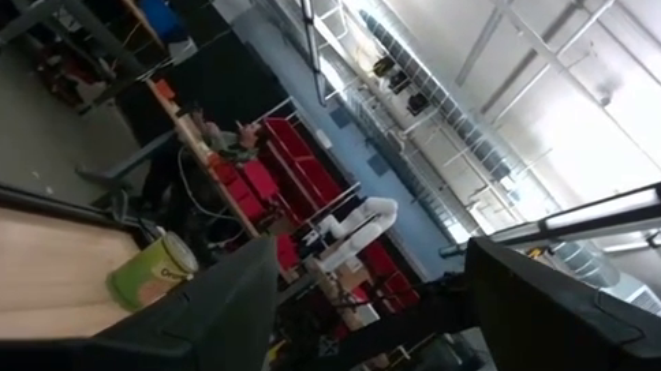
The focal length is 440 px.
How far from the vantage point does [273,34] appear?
5287 mm

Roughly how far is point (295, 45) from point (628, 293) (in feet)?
13.741

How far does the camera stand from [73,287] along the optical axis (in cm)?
51.6

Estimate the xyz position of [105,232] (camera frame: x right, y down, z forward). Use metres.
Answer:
(-0.353, 0.074, 0.699)

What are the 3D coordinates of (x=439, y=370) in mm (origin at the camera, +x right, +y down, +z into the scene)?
(998, 1700, 4048)

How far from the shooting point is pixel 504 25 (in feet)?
10.276

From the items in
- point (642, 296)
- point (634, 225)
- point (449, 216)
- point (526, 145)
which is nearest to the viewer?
point (634, 225)

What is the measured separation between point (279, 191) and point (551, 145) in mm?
2218

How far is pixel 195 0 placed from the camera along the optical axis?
15.639 ft

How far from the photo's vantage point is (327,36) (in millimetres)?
5143

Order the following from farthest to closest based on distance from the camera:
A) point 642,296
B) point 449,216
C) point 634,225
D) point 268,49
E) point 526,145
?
1. point 268,49
2. point 449,216
3. point 526,145
4. point 642,296
5. point 634,225

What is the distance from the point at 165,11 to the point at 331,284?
9.506 ft

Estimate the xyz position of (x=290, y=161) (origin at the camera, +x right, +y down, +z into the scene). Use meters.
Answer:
(-0.353, -0.211, 3.907)

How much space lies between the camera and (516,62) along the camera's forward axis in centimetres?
326.7

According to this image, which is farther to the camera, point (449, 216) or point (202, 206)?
point (449, 216)

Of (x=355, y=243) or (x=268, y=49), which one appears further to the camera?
(x=268, y=49)

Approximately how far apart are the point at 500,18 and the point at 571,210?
4.785ft

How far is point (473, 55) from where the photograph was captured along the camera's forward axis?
11.745 feet

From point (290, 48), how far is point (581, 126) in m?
3.385

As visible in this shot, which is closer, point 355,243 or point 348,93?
point 355,243

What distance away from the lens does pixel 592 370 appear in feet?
0.205

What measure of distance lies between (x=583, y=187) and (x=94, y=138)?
4.226 m

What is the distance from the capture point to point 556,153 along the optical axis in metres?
3.530
